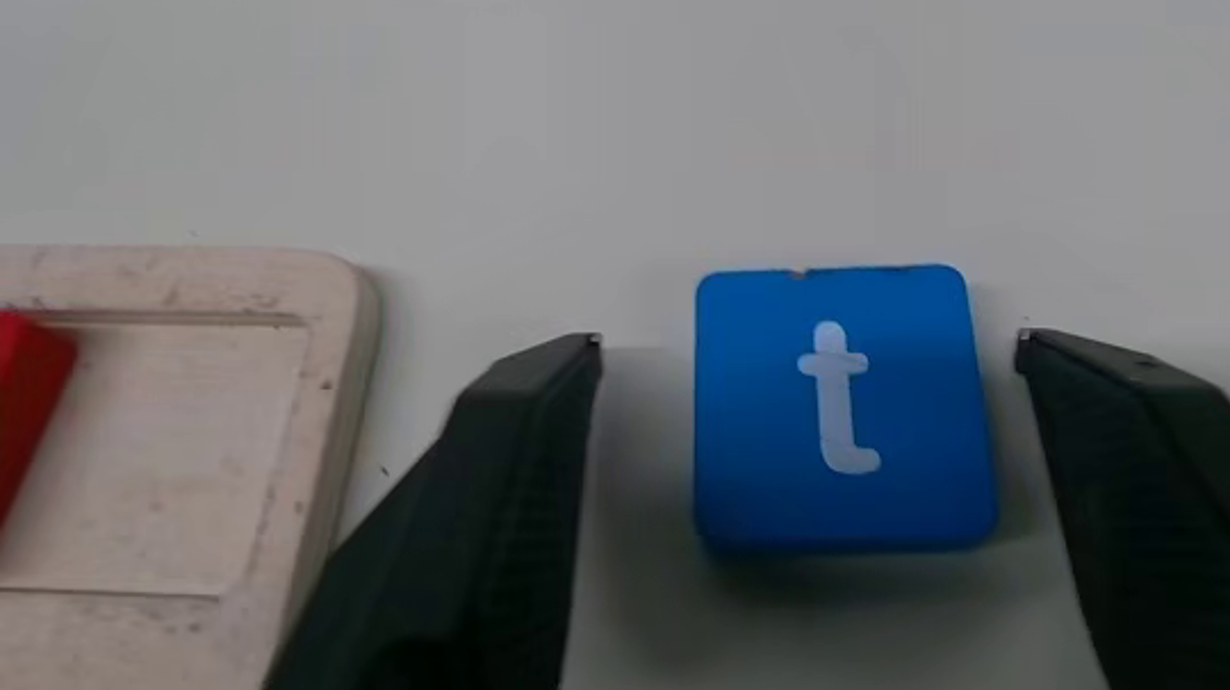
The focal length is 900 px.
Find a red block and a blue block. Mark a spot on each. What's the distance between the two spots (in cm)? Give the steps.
Red block: pixel (37, 358), depth ≈ 11.8 cm
Blue block: pixel (837, 383), depth ≈ 10.8 cm
Difference in the image plane ≈ 10.4 cm
Depth difference = 11.8 − 10.8 = 1.0 cm
Total distance = √(difference in the image plane² + depth difference²) = √(10.4² + 1.0²) = 10.4 cm
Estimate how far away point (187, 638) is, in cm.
10.6
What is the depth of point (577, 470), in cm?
9.7
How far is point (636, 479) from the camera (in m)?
0.117
